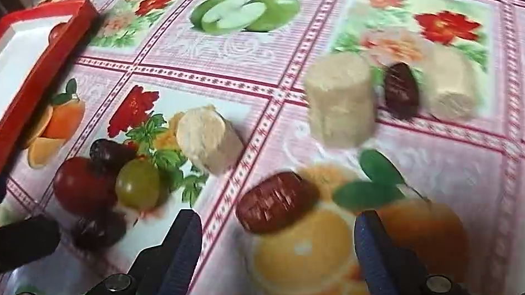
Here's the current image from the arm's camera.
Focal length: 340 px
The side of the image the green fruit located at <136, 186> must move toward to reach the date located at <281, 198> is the right.
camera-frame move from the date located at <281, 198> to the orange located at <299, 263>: 7 mm right, 27 mm down and 1 mm back
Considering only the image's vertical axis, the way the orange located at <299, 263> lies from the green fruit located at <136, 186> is down.
